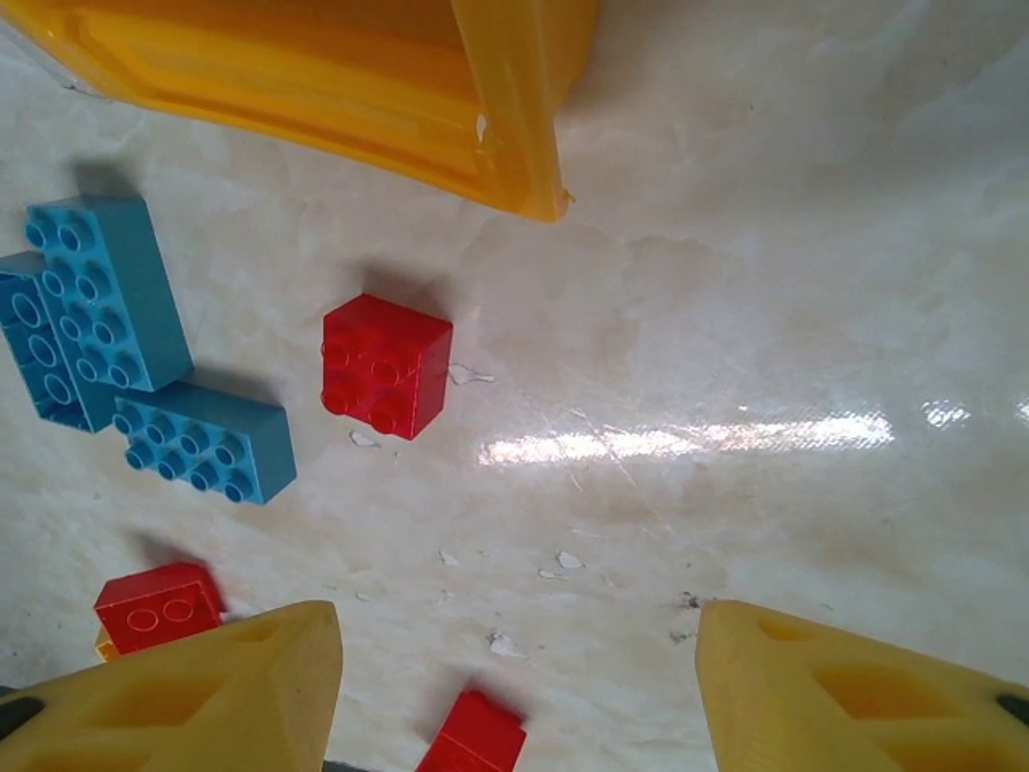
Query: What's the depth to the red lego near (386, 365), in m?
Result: Maybe 0.174 m.
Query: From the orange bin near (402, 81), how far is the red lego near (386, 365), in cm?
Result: It comes to 8.0 cm.
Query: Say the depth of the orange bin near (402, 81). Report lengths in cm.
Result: Looks like 11.3 cm.
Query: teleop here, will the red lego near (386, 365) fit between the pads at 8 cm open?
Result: Yes
